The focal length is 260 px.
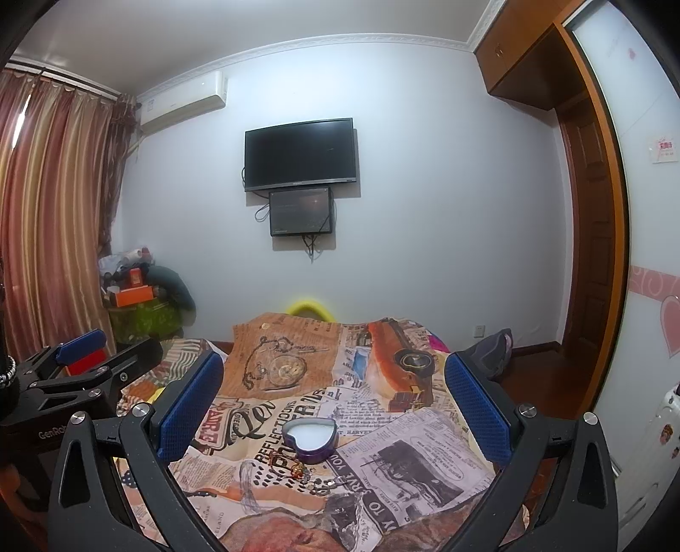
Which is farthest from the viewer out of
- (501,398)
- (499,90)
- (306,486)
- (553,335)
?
(553,335)

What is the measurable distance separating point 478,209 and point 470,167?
0.291 meters

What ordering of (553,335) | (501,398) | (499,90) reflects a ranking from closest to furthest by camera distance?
(501,398), (499,90), (553,335)

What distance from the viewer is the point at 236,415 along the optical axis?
494 mm

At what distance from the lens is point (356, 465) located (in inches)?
13.75

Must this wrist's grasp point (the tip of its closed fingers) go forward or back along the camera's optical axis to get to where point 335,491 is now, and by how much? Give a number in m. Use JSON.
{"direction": "forward", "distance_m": 0.167}

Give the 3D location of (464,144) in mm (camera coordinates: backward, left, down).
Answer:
(-1452, -910, -935)

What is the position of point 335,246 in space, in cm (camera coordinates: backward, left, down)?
(-166.2, -2.3, -21.6)

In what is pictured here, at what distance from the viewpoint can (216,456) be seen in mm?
370

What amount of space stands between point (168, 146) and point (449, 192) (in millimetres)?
2190

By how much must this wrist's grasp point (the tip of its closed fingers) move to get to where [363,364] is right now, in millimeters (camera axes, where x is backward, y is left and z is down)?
(-702, -103, 237)

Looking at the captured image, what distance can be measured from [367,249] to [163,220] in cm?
159.3

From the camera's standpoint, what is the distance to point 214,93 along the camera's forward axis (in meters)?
1.420

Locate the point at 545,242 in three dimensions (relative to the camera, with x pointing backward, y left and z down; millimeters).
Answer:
(-1486, -1621, -293)

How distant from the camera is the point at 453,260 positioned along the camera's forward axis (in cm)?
159.7

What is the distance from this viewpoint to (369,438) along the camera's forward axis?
1.384ft

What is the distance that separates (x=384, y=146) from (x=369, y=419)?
1.575 meters

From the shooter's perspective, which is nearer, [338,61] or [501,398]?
[501,398]

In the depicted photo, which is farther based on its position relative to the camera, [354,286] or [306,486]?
[354,286]

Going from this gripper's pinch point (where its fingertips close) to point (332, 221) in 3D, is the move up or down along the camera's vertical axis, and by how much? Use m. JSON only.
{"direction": "up", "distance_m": 0.403}

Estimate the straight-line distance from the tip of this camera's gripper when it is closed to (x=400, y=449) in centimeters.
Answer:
37.6

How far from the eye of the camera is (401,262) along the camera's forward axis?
163.6 centimetres

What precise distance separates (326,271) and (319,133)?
0.898 metres

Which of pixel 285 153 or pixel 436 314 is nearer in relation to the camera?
pixel 285 153

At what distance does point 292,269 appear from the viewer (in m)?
1.717

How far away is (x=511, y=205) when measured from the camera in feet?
4.862

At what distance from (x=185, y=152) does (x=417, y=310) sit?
209.5cm
